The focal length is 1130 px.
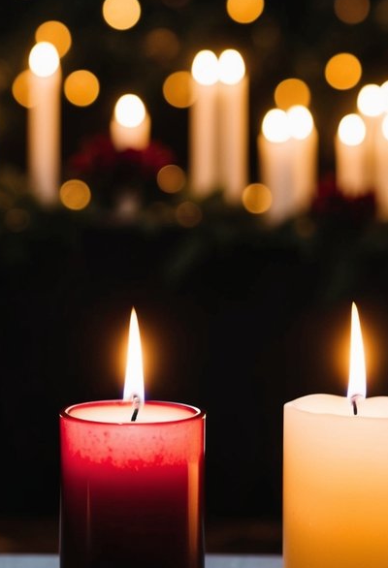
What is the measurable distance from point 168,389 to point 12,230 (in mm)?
551

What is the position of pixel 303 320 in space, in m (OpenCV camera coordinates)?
(0.27, 0.09, 2.82)

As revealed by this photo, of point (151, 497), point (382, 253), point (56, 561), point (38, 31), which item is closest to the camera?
point (151, 497)

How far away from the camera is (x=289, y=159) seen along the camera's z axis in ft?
9.11

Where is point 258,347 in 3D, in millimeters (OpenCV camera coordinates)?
(157, 155, 2823)

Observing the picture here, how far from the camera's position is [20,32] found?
158 inches

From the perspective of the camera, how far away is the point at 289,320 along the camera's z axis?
9.23 ft

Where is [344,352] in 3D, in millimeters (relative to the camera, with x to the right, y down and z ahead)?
(374, 168, 2879)

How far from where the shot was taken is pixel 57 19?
4.02 meters

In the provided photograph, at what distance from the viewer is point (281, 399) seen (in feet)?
9.38

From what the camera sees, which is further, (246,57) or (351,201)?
(246,57)

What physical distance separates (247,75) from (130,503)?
3.69 m

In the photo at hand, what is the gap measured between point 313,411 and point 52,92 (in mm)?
2515

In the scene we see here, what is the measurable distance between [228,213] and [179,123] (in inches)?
57.8

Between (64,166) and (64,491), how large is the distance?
3.72 m

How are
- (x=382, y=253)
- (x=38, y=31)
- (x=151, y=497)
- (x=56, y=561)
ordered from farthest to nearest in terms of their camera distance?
1. (x=38, y=31)
2. (x=382, y=253)
3. (x=56, y=561)
4. (x=151, y=497)

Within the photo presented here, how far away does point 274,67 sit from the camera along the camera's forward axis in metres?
4.08

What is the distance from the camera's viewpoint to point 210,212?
269 centimetres

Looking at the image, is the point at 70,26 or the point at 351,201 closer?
the point at 351,201

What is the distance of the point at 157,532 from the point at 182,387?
7.64 feet

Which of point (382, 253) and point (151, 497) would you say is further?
point (382, 253)

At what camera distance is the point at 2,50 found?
396 cm

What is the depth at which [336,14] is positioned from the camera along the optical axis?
409cm
